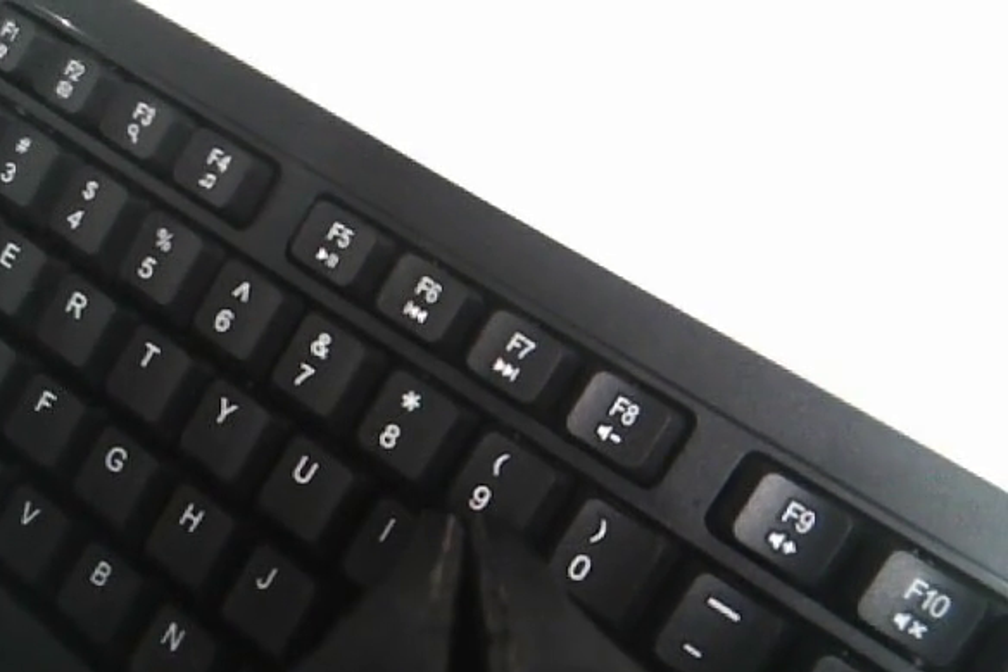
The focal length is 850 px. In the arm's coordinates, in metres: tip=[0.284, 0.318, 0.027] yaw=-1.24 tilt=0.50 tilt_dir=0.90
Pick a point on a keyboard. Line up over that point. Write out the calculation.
Keyboard: pixel (113, 346)
Spot straight below the gripper: (491, 598)
Gap right in the picture ≈ -0.074 m
Gap up in the picture ≈ 0.041 m
Picture right, in the arm's axes = (cos(yaw), sin(yaw)) = (cos(-1.24), sin(-1.24)) = (0.325, -0.946)
Picture up, in the arm's axes = (-sin(yaw), cos(yaw)) = (0.946, 0.325)
Move = gap right × picture right + gap up × picture up = -0.074 × (0.325, -0.946) + 0.041 × (0.946, 0.325) = (0.015, 0.083) m
New position = tip + move = (0.284, 0.318) + (0.015, 0.083) = (0.299, 0.401) m
Distance to move = √(0.015² + 0.083²) = 0.084 m
Lined up to begin with (within 0.02 m)? 0.084 ≥ 0.02, so no
